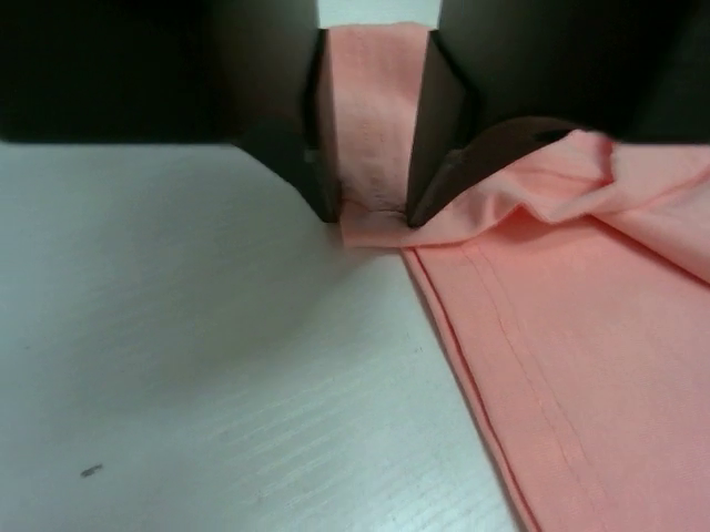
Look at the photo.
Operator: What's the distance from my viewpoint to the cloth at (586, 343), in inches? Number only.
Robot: 5.6
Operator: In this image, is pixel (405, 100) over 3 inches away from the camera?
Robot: yes
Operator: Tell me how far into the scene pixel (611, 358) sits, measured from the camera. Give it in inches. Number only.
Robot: 5.5
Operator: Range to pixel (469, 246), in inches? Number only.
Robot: 6.0
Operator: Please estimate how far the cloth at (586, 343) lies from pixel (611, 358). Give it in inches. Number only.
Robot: 0.4
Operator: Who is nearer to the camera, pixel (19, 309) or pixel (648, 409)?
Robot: pixel (19, 309)
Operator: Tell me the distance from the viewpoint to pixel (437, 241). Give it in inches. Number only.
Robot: 5.8
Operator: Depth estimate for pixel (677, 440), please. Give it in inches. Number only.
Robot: 5.0
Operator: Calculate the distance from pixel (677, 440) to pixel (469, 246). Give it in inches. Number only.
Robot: 3.3
